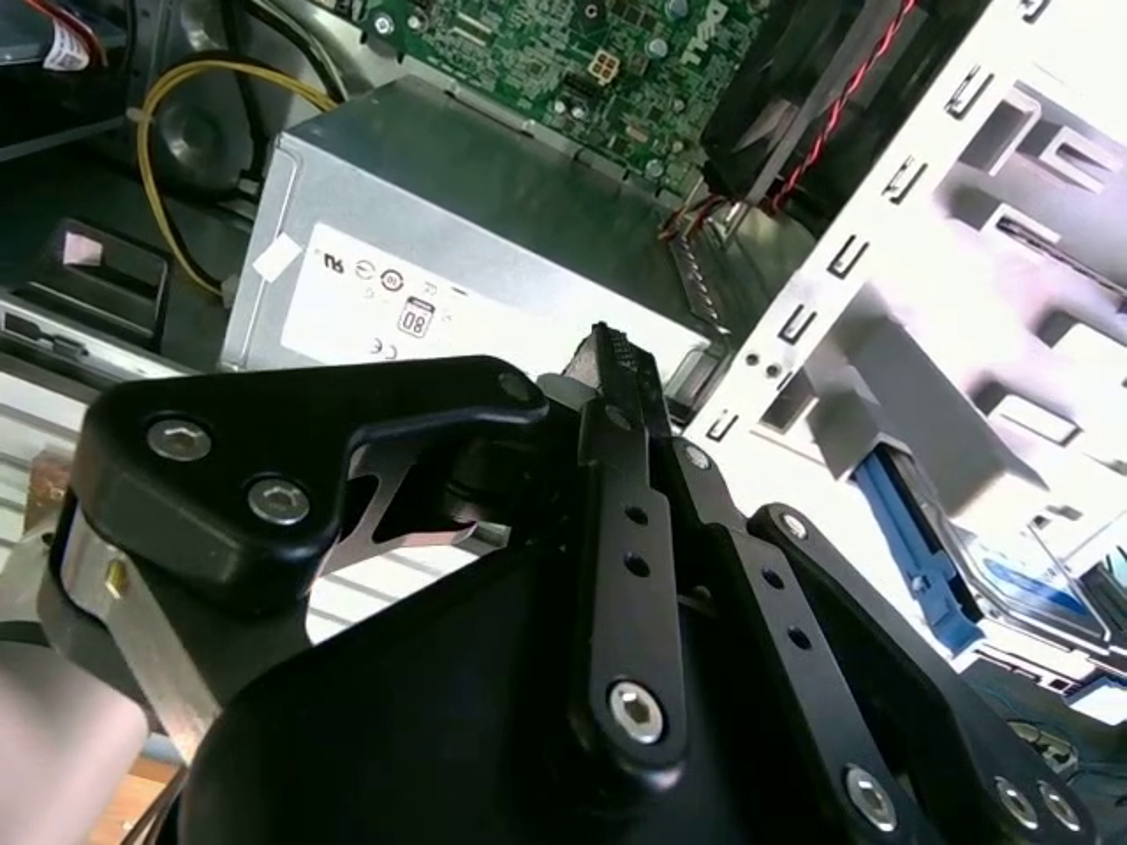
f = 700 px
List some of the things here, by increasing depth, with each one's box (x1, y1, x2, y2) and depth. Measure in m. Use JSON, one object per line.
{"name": "silver power supply unit", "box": [222, 79, 731, 394], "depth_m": 0.194}
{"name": "yellow cable", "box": [137, 60, 336, 298], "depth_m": 0.270}
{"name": "green circuit board", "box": [359, 0, 773, 194], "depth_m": 0.299}

